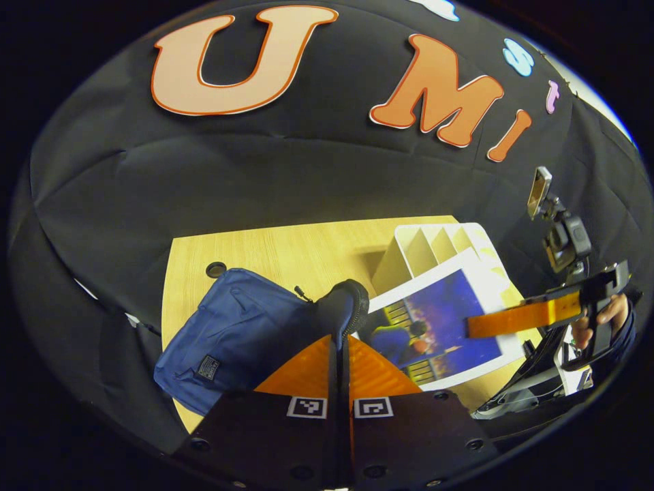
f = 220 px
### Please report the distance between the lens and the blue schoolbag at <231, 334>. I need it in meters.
It's 0.336 m away.

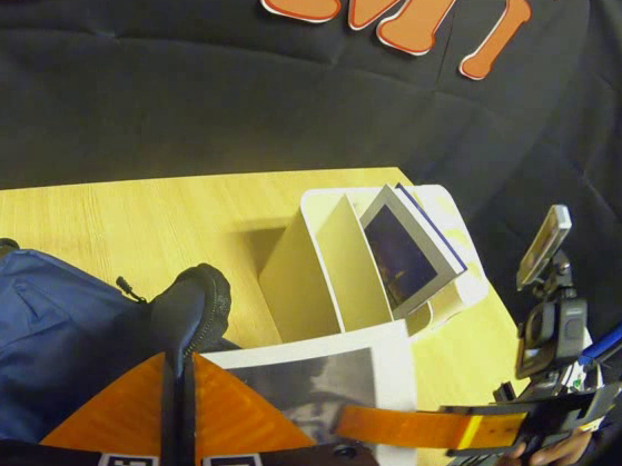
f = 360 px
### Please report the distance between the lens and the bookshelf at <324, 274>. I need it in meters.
It's 0.445 m away.

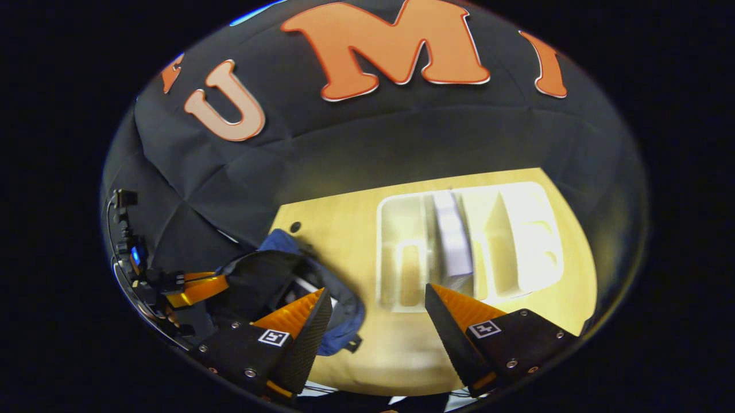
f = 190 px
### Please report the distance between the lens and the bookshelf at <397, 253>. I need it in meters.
It's 0.454 m away.

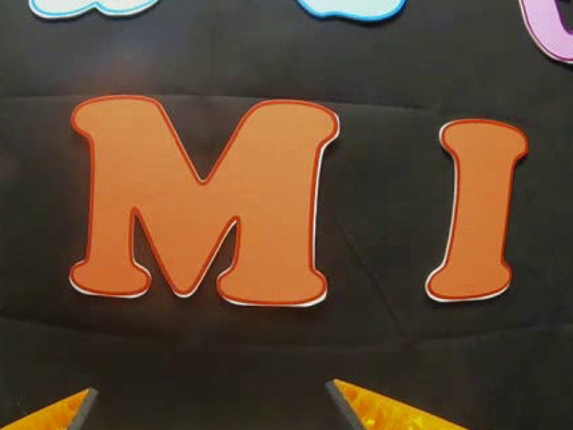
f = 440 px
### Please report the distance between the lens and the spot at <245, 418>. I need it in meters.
It's 0.612 m away.

